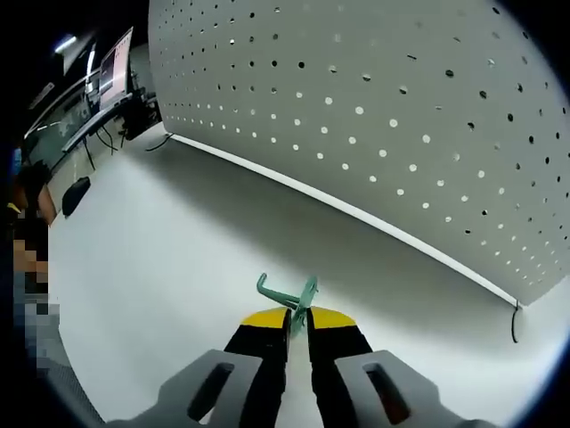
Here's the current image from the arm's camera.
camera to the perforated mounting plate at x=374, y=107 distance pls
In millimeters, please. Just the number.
106
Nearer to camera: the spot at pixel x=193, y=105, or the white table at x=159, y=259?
white table at x=159, y=259
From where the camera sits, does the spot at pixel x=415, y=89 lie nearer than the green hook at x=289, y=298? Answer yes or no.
yes
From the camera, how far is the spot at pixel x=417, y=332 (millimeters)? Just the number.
111
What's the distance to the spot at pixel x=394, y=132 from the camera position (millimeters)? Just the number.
110
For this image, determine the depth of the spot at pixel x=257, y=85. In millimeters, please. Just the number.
138
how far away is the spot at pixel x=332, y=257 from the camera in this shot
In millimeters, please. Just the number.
155
